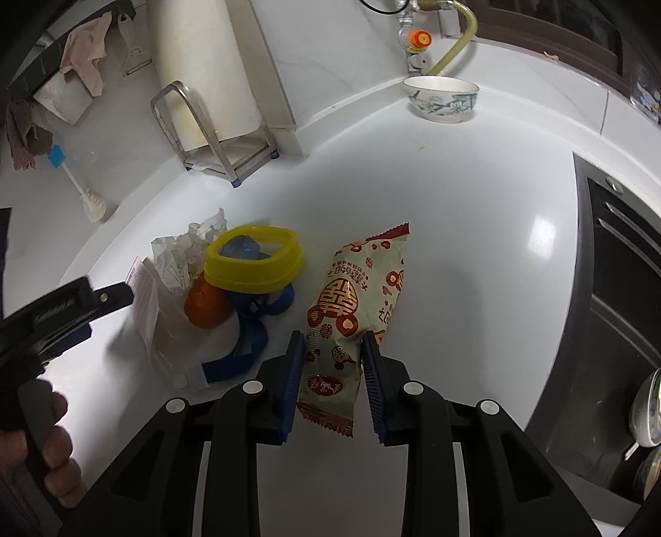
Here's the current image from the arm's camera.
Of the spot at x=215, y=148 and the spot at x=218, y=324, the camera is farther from the spot at x=215, y=148.
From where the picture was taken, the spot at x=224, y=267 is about 155 mm away.
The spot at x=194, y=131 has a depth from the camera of 272 mm.
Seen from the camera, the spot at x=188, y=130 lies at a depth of 287 mm.
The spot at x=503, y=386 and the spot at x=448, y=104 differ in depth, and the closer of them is the spot at x=503, y=386.
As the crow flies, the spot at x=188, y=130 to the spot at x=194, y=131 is 33 mm.
